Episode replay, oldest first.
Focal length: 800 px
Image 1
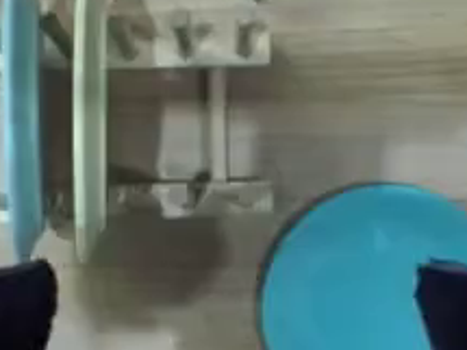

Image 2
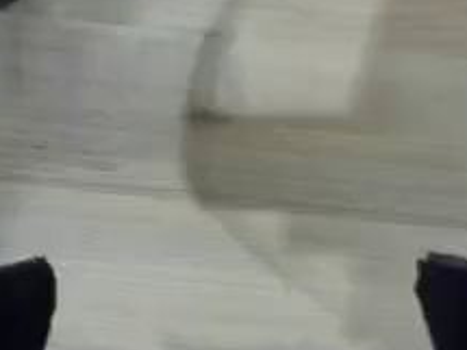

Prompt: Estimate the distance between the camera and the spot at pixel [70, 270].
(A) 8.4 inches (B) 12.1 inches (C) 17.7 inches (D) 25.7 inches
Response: (C) 17.7 inches

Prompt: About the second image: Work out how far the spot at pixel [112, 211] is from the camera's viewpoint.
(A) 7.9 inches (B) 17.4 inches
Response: (B) 17.4 inches

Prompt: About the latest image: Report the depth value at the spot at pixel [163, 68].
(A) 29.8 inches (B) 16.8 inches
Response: (B) 16.8 inches

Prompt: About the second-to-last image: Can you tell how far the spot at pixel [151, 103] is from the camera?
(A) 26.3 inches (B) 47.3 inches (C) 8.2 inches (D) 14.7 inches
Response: (D) 14.7 inches

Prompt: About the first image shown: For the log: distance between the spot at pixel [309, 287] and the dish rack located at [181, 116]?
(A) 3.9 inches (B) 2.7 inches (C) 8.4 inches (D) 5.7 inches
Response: (A) 3.9 inches

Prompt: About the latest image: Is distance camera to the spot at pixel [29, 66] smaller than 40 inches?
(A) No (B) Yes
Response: (B) Yes

